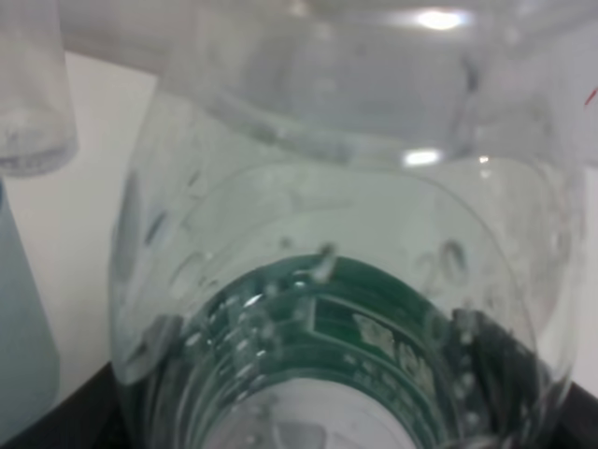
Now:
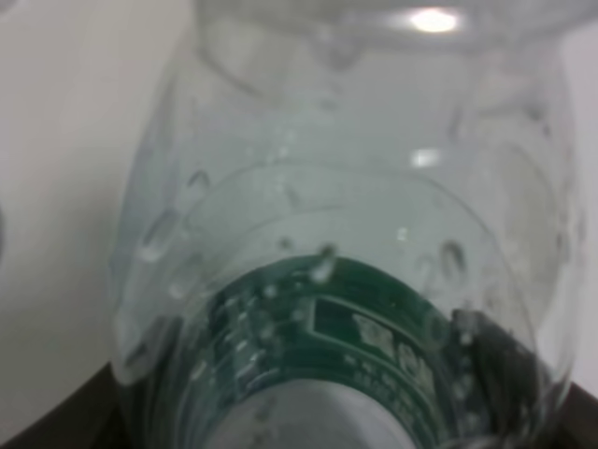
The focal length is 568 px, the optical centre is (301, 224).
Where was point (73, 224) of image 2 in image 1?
hidden
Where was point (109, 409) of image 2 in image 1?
on the gripper
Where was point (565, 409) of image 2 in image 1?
on the gripper
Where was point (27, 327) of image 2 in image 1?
out of view
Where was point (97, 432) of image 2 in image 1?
on the gripper
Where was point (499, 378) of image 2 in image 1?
on the gripper
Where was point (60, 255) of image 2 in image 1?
hidden
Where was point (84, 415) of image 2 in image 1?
on the gripper
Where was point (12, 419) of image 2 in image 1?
out of view
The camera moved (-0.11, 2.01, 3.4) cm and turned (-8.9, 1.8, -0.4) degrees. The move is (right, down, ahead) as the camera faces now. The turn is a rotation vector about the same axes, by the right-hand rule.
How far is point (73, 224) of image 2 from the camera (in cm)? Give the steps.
Match in image 1: hidden, so can't triangulate
Depth ≈ 19.7 cm
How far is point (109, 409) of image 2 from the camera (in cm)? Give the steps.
Match in image 1: it moves with the camera, so can't triangulate
Depth ≈ 8.3 cm
